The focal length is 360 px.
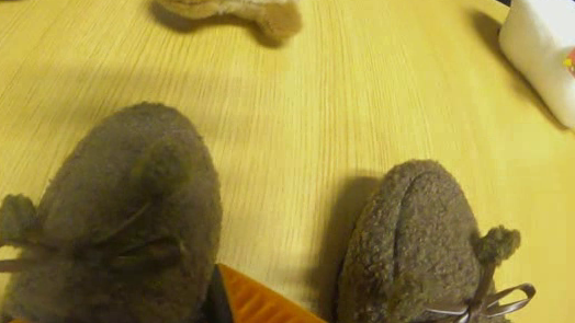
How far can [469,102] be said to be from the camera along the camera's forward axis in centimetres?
30.3

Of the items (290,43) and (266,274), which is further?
(290,43)

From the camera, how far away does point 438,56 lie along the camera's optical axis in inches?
12.80

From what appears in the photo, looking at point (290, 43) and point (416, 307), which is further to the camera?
point (290, 43)

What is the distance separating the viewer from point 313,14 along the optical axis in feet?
0.998

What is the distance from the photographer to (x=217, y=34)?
26.2 centimetres

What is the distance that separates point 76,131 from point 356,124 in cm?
18.7

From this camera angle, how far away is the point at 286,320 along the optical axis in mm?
106

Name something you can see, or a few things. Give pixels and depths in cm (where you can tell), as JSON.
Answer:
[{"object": "wooden table", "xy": [141, 49], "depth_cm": 23.7}, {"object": "white pouch", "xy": [557, 49]}]

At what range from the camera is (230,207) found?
198 mm

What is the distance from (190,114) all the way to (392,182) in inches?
5.15

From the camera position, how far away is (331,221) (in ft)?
0.687

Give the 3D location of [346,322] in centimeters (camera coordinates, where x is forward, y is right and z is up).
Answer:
(15.3, 3.3, -8.6)

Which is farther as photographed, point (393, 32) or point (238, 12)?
point (393, 32)

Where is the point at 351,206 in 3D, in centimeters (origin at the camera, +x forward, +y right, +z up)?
(21.8, 4.0, -3.1)

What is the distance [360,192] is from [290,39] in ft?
0.491

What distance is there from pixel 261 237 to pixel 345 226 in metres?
0.051

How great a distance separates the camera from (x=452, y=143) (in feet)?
0.887
